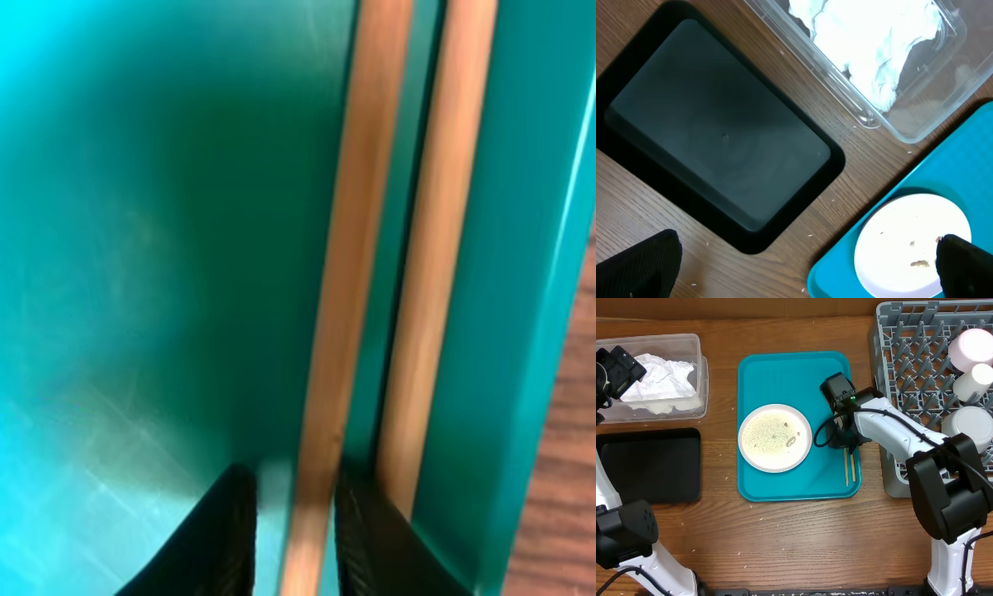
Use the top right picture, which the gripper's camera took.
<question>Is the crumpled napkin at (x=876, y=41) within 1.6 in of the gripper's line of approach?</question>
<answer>no</answer>
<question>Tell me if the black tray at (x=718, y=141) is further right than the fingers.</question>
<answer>no</answer>
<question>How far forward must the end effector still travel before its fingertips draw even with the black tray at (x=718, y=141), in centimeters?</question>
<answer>The forward distance from the fingertips along the tool axis to the black tray at (x=718, y=141) is 24.4 cm.</answer>
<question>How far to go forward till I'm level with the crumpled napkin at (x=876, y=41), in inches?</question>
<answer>Counting only the direction the gripper points, the crumpled napkin at (x=876, y=41) is ahead of the jaw tips by 11.4 in.</answer>
